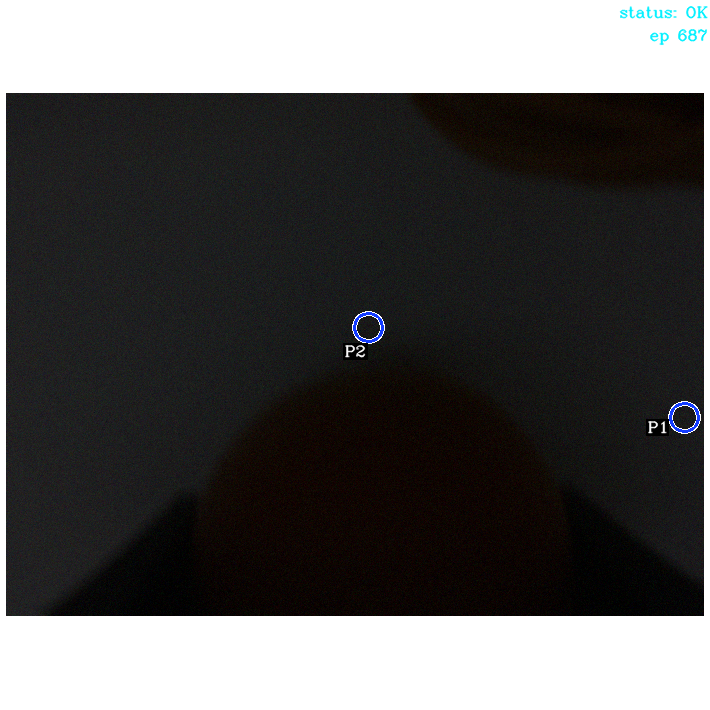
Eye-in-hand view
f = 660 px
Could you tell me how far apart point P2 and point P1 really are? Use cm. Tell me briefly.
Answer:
It comes to 6.9 centimetres.
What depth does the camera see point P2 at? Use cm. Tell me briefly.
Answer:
Point P2 sits about 14.2 centimetres away.
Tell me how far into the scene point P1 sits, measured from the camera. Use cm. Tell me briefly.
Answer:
Estimated at 14.1 centimetres.
